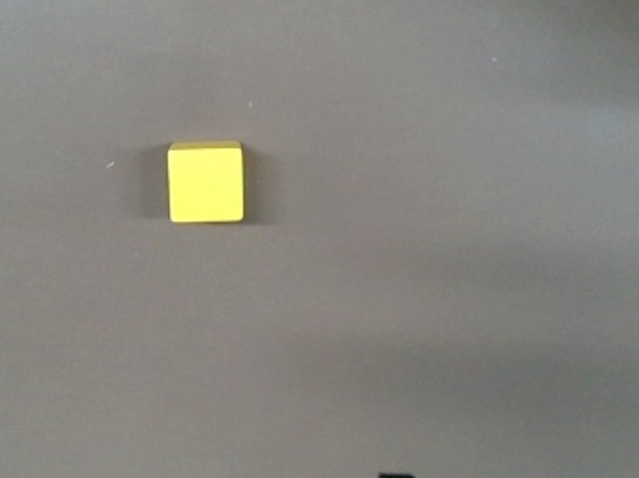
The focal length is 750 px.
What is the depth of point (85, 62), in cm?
54.0
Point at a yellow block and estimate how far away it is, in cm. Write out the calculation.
Position in the image: (205, 168)
Opposite edges: (205, 143), (205, 222)
Apparent size = 222 - 143 = 79 px
Actual size ~ 5.3 cm
Depth = focal length * actual size / apparent size = 750 * 5.3 / 79 = 50.3 cm
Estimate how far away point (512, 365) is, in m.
0.574
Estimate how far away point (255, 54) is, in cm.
53.3
